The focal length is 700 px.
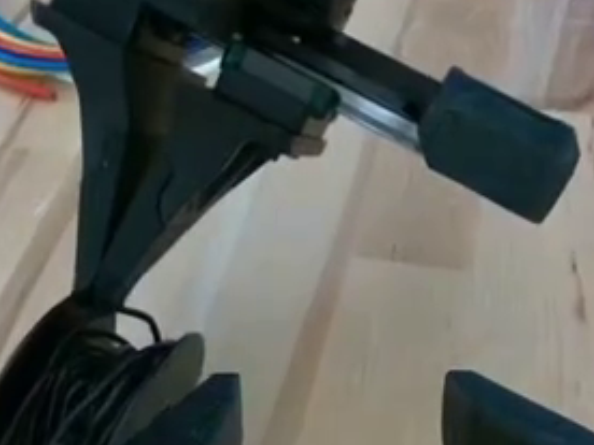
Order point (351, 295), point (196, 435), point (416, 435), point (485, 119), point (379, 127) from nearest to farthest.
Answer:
1. point (196, 435)
2. point (485, 119)
3. point (379, 127)
4. point (416, 435)
5. point (351, 295)

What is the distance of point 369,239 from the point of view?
26.1 centimetres

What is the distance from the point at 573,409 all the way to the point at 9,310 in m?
0.204

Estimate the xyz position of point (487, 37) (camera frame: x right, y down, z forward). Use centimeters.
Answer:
(8.4, -8.1, 32.2)

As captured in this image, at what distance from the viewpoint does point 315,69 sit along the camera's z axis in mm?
168

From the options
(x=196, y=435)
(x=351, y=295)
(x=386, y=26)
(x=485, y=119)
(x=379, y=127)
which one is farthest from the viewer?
(x=386, y=26)

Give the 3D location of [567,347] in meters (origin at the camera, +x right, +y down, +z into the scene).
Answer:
(0.086, 0.040, 0.224)

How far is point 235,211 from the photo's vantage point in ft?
0.916

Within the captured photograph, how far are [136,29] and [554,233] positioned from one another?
0.162m

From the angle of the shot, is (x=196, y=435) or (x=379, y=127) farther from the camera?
(x=379, y=127)

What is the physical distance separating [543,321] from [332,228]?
0.082 meters

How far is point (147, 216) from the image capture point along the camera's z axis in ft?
0.594

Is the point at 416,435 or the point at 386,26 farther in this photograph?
the point at 386,26

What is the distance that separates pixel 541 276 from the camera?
0.241 meters

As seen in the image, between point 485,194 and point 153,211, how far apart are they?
0.083 m

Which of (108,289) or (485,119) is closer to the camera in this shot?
(485,119)

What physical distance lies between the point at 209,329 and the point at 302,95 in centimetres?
11.0

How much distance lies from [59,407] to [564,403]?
0.148 metres

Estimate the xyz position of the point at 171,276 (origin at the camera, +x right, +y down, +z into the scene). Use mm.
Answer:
(-48, 21, 263)

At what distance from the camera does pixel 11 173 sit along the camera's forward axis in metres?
0.314

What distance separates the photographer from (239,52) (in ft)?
0.549

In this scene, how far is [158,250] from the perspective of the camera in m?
0.188

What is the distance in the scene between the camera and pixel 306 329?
241mm
